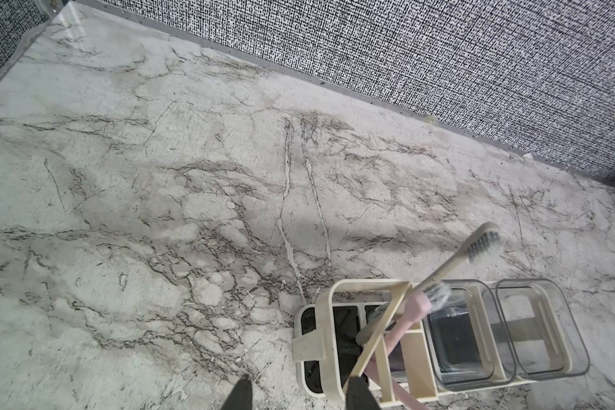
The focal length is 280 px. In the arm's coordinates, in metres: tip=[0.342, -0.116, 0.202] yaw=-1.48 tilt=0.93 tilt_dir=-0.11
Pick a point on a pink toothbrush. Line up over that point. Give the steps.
Pink toothbrush: pixel (415, 307)
Going straight down, the gripper lands at: (243, 379)
Gap right in the picture ≈ 0.060 m
Gap up in the picture ≈ 0.031 m
Picture right, in the arm's axes = (cos(yaw), sin(yaw)) = (cos(-1.48), sin(-1.48)) = (0.091, -0.996)
Picture up, in the arm's axes = (-sin(yaw), cos(yaw)) = (0.996, 0.091)
Move = gap right × picture right + gap up × picture up = 0.060 × (0.091, -0.996) + 0.031 × (0.996, 0.091) = (0.036, -0.057) m
Target = tip + move = (0.342, -0.116) + (0.036, -0.057) = (0.378, -0.173) m
Distance to move = √(0.036² + (-0.057)²) = 0.067 m
Lined up before the move (within 0.02 m)? 0.067 ≥ 0.02, so no
